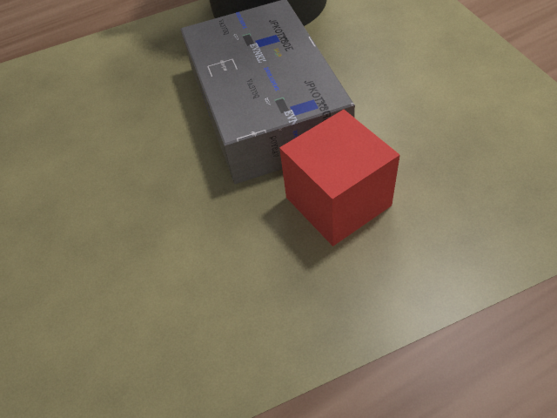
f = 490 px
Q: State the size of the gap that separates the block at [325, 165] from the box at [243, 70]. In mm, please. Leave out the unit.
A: 7
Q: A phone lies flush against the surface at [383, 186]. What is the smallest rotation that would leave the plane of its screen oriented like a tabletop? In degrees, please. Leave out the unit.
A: 90
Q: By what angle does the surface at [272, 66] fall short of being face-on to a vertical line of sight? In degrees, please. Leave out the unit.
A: 0
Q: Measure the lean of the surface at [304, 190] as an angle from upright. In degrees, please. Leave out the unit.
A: 0
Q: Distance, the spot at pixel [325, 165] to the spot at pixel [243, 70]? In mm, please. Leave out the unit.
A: 83
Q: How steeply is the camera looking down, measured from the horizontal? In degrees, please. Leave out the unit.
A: 54
